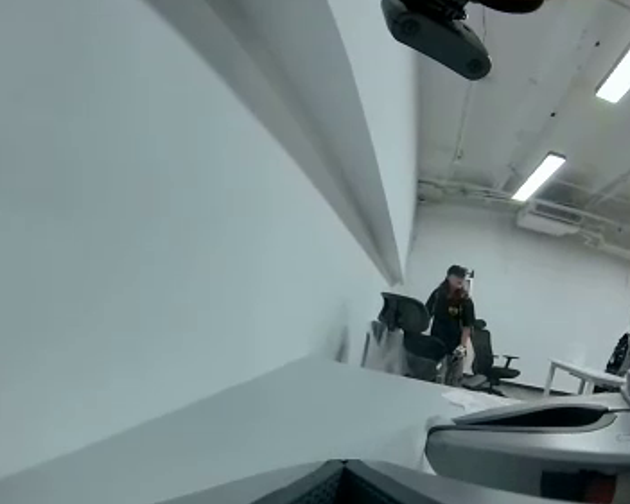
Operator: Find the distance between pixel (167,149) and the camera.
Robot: about 15.0 inches
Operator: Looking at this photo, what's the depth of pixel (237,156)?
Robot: about 20.8 inches
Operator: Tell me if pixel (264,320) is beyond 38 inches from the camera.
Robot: nope
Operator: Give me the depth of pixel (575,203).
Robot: about 128.5 inches
